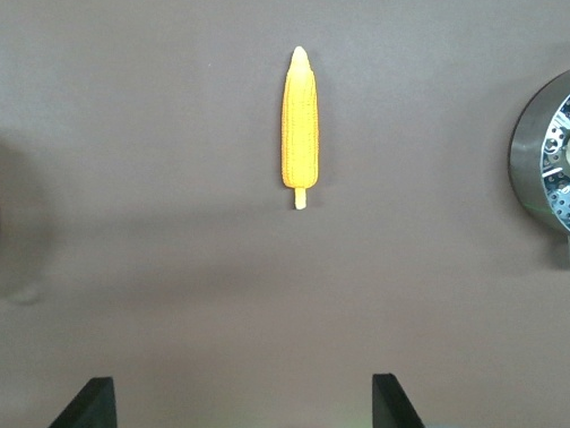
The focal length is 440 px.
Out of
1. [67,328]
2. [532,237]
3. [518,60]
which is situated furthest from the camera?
[67,328]

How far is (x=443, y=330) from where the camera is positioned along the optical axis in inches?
26.02

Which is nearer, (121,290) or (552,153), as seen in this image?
(552,153)

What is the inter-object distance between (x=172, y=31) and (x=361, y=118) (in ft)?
0.917

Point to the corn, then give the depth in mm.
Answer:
(300, 128), 564 mm

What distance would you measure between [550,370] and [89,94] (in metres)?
0.793

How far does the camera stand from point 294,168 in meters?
0.573

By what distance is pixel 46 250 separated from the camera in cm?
64.6

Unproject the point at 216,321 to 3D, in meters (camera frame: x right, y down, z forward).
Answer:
(-0.105, 0.163, 0.664)

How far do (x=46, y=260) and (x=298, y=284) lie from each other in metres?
0.381

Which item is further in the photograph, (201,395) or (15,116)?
(201,395)

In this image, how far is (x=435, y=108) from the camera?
0.598 m

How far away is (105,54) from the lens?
1.935ft

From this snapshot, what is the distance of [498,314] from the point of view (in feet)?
2.148

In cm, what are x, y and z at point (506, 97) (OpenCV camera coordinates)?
(29.6, -15.6, 59.3)

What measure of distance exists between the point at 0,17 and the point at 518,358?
2.924 ft

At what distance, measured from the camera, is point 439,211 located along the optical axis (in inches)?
24.64

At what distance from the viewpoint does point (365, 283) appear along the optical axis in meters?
0.649
